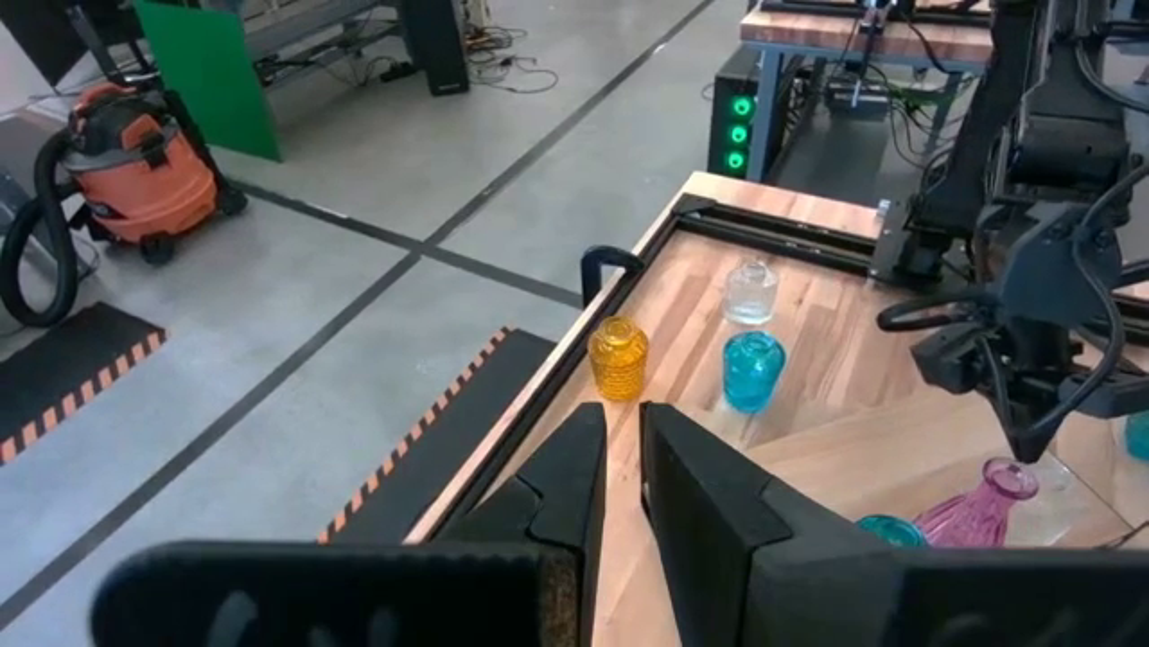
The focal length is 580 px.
> Which of the yellow vase at (620,344) or the orange shop vacuum at (130,151) could be slid left, as the camera sees it, without getting any closer to the other?
The orange shop vacuum
> If the orange shop vacuum at (130,151) tows the yellow vase at (620,344) behind it, which way is the pair heading in the image, left or right?
Left
> With equal real widths, which would appear narrower in the image: the orange shop vacuum at (130,151) or the yellow vase at (620,344)?
The orange shop vacuum
> If the camera's view of one object were obstructed by the other after lining them up, which would be getting obstructed, the yellow vase at (620,344) or the orange shop vacuum at (130,151)?
The orange shop vacuum
